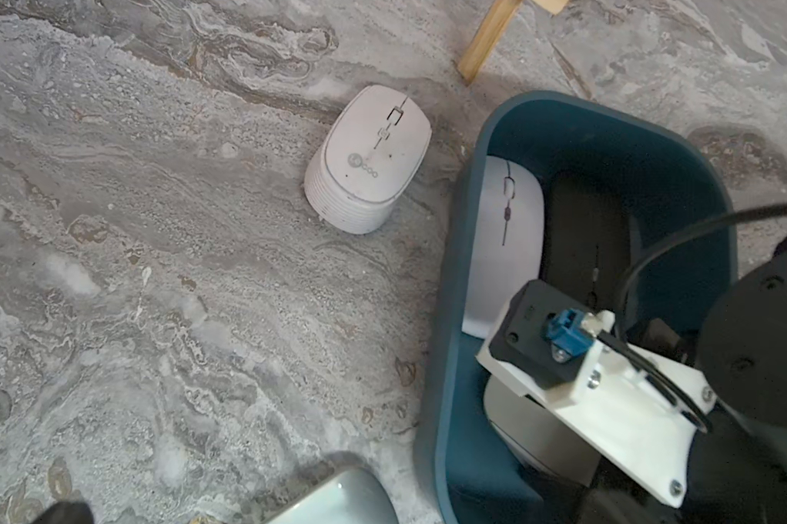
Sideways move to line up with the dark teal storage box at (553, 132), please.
right 13 centimeters
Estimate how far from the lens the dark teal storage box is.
approximately 32 centimeters
